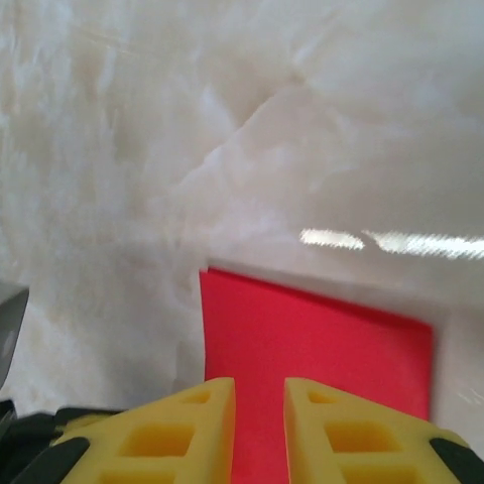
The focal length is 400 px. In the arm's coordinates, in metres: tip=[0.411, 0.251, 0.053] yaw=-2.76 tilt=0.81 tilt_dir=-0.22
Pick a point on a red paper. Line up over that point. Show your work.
Red paper: at (339, 353)
Spot straight below the gripper: (348, 354)
Error right in the image ≈ -0.004 m
Error up in the image ≈ 0.000 m
Image right, in the arm's axes = (cos(yaw), sin(yaw)) = (cos(-2.76), sin(-2.76)) = (-0.928, -0.372)
Image up, in the arm's axes = (-sin(yaw), cos(yaw)) = (0.372, -0.928)
Move = error right · image right + error up · image up = -0.004 · (-0.928, -0.372) + 0.000 · (0.372, -0.928) = (0.004, 0.001) m
Target = tip + move = (0.411, 0.251) + (0.004, 0.001) = (0.415, 0.252) m
Distance to move = √(0.004² + 0.001²) = 0.004 m
Lined up before the move (within 0.02 m)? 0.004 < 0.02, so yes
